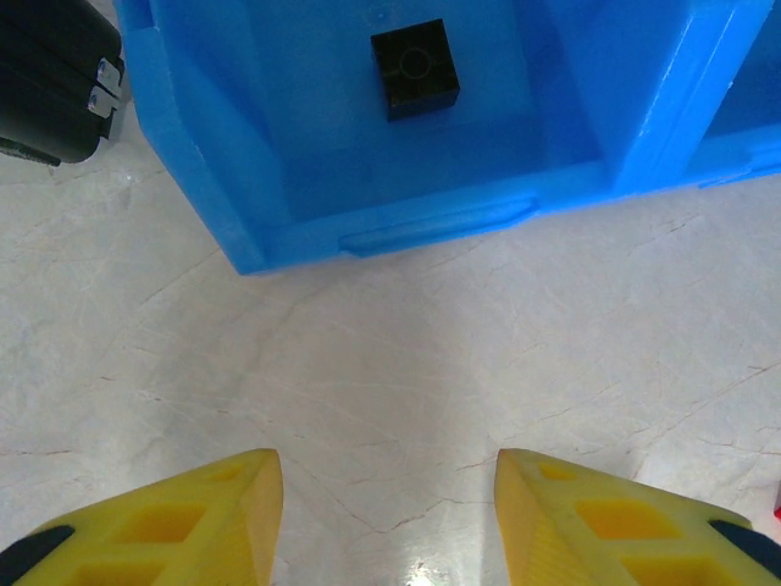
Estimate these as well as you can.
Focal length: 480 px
the black cube located at 413,55 breadth	3.1 centimeters
the black cube located at 413,55 depth estimate	20.5 centimeters
